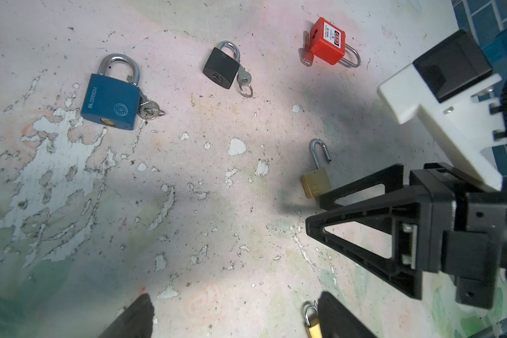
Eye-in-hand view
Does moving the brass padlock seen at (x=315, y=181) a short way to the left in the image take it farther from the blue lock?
no

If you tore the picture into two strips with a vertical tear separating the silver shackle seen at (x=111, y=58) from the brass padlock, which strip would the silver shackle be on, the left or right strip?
left

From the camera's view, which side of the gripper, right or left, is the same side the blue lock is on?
left

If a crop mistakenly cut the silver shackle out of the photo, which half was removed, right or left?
left

